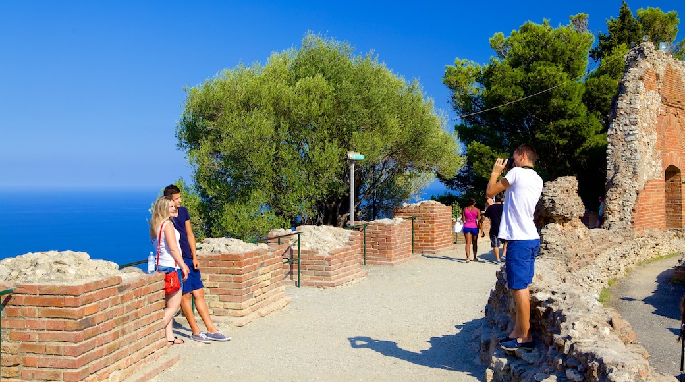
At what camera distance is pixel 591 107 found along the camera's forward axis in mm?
22969

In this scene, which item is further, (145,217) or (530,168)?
(145,217)

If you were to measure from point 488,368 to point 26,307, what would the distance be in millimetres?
3764

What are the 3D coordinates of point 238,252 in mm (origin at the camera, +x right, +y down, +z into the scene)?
(-1326, 787, 7148)

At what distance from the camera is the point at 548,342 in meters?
4.58

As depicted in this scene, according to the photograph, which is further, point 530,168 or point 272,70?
point 272,70

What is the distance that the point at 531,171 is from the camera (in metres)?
4.81

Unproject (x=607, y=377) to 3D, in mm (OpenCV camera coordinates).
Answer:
(1584, 1112, 3342)

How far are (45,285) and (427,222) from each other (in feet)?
36.8

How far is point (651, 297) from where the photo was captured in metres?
10.9

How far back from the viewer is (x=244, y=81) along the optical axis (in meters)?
17.3

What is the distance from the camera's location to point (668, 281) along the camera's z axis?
12133 millimetres

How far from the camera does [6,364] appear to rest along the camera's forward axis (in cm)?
419

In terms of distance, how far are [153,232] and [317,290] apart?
4110 millimetres

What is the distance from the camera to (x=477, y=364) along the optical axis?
554 centimetres

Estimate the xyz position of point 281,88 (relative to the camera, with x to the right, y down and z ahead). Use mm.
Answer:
(-1849, -3108, 16969)

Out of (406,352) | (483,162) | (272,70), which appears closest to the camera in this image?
(406,352)

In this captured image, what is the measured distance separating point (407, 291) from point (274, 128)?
9052 millimetres

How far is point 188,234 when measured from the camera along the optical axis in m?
6.07

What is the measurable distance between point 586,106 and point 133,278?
2171cm

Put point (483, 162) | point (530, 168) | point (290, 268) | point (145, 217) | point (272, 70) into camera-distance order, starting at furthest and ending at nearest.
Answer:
point (483, 162), point (272, 70), point (145, 217), point (290, 268), point (530, 168)

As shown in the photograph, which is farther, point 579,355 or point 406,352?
point 406,352

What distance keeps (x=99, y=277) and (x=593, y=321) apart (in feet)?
12.8
